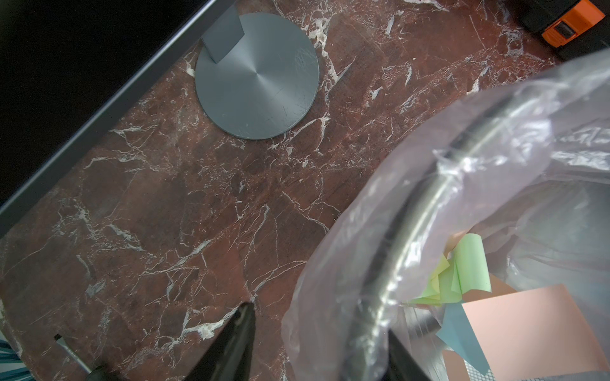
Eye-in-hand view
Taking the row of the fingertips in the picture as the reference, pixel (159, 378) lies below it.
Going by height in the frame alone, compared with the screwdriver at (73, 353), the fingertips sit higher.
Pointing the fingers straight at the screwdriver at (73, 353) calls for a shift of 0.336 metres to the left and 0.252 metres down.
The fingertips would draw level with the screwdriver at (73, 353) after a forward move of 0.113 metres.
